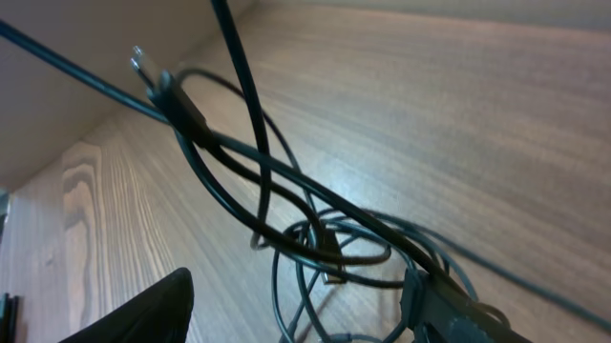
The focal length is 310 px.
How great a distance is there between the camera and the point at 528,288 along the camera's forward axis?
215 mm

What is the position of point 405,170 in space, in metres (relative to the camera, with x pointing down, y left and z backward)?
(-0.001, -0.106, -0.318)

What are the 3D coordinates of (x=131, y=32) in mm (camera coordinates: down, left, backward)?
(-326, 403, -724)

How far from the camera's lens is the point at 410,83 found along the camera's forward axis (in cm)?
39.5

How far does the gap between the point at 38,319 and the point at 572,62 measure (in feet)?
2.323

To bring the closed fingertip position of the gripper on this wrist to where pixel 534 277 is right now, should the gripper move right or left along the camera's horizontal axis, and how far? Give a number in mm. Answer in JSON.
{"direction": "right", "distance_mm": 165}

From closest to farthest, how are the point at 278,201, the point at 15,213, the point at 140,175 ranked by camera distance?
1. the point at 278,201
2. the point at 140,175
3. the point at 15,213

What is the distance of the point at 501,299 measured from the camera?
21.8 centimetres

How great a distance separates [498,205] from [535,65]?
0.183m

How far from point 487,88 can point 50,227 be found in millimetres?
718

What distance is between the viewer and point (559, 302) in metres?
0.204

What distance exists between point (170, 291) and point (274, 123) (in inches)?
15.38

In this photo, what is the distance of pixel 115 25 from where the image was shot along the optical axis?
27.53 inches

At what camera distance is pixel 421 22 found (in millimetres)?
469

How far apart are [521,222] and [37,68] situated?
88.4cm

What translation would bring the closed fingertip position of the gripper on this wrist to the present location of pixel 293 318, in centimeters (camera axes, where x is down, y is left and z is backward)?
(9.4, 0.7, -17.4)

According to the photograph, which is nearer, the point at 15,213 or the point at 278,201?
the point at 278,201

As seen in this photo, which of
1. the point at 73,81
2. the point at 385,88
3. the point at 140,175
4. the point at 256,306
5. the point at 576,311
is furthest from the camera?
the point at 73,81

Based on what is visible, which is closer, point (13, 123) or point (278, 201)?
point (278, 201)

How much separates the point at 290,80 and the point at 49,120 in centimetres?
59.0

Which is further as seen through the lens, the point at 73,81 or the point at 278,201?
the point at 73,81

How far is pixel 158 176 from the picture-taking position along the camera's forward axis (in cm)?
50.2

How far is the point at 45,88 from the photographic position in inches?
26.52

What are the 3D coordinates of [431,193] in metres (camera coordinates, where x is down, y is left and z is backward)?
(0.022, -0.122, -0.289)

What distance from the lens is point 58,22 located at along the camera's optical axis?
643mm

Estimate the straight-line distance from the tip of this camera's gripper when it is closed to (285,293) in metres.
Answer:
0.209

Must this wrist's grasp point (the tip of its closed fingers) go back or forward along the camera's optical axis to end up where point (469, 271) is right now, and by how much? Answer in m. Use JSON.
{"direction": "forward", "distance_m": 0.142}
